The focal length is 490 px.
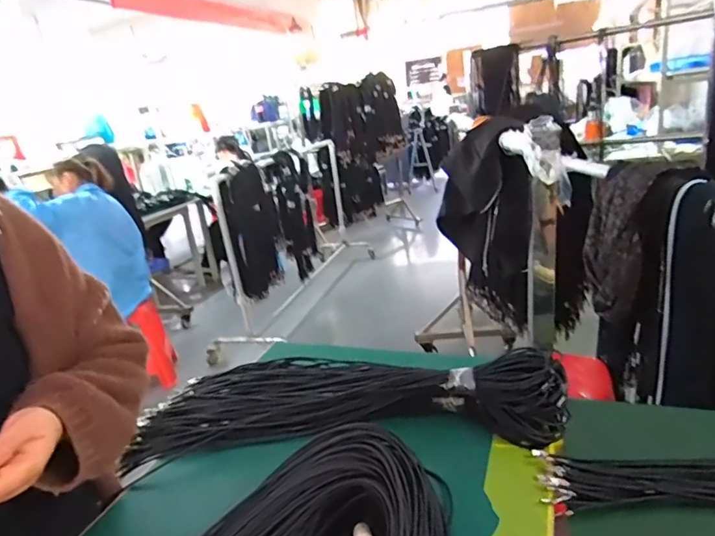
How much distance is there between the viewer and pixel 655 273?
1142 millimetres

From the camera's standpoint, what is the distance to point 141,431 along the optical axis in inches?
33.39

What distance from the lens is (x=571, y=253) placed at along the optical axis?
6.064 feet

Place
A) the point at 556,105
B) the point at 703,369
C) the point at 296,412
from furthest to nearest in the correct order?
1. the point at 556,105
2. the point at 703,369
3. the point at 296,412

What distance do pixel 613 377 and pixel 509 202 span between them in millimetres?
713

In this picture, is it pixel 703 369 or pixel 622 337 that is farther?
pixel 622 337

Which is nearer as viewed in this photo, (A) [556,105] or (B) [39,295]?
(B) [39,295]

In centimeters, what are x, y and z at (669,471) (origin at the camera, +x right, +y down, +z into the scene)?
(40.1, 26.2, 62.8)

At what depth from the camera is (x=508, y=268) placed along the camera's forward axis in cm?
123.2

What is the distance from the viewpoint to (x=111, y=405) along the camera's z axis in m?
0.583

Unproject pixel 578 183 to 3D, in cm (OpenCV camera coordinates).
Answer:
(76.1, -29.2, 168.2)

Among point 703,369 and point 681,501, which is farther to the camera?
point 703,369

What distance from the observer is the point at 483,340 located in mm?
2270

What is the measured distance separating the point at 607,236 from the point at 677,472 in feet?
2.393

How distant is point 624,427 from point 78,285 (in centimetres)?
79.4

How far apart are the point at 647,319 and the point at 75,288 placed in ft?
4.024

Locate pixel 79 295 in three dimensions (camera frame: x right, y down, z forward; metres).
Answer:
(-0.364, 0.037, 0.640)

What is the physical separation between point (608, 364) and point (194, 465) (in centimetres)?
124.9

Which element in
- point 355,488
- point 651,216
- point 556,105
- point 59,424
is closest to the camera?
point 59,424

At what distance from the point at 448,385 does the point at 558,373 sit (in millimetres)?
161

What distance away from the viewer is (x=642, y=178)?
3.850 ft

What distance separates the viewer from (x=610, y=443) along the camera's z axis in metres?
0.696

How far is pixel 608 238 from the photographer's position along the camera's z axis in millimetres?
1229
